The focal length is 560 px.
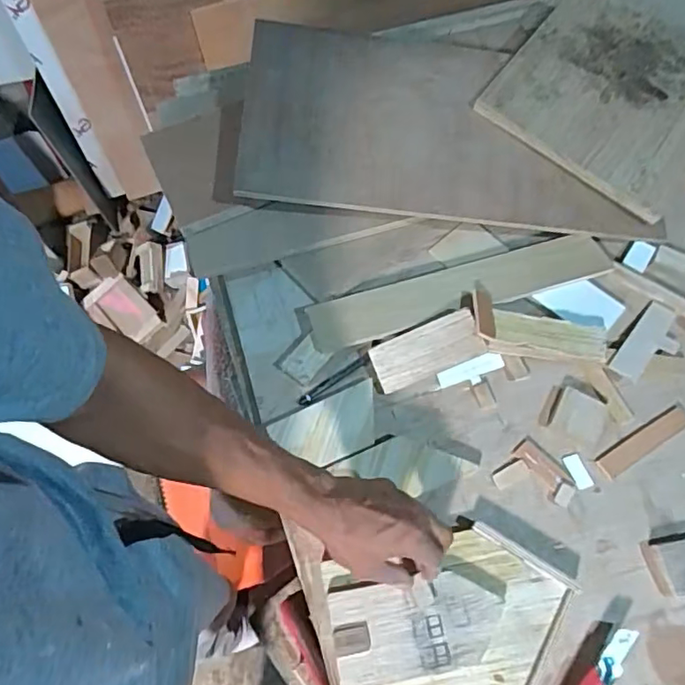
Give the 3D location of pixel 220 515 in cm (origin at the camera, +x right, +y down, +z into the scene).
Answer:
(-15.4, 21.7, 70.2)

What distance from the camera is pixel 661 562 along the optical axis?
57.8 centimetres

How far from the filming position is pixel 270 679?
3.781 ft

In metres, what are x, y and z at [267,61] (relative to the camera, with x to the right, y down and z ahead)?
(-0.105, -0.395, 0.769)

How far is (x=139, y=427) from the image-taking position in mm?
375

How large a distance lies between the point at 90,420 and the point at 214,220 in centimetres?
40.1

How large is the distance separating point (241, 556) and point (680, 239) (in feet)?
3.012

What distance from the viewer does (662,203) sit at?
0.720 meters

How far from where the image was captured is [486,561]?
0.567 m

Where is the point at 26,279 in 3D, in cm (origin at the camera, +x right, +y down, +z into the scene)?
(-15.8, -3.2, 27.4)

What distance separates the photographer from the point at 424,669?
1.706 feet

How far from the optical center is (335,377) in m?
0.658

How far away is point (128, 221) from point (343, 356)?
1.183 metres

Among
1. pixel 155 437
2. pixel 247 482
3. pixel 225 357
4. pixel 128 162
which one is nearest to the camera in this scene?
pixel 155 437

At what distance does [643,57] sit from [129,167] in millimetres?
1244

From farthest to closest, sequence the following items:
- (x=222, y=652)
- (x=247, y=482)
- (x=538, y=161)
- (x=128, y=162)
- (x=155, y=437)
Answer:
(x=128, y=162) → (x=222, y=652) → (x=538, y=161) → (x=247, y=482) → (x=155, y=437)

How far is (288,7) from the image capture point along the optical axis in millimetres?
1214

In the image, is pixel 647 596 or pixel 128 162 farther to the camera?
pixel 128 162

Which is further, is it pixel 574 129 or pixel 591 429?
pixel 574 129

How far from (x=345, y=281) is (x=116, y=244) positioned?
1.069 m

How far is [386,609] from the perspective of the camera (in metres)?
0.535

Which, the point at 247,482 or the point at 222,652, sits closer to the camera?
the point at 247,482

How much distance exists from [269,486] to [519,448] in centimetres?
31.6
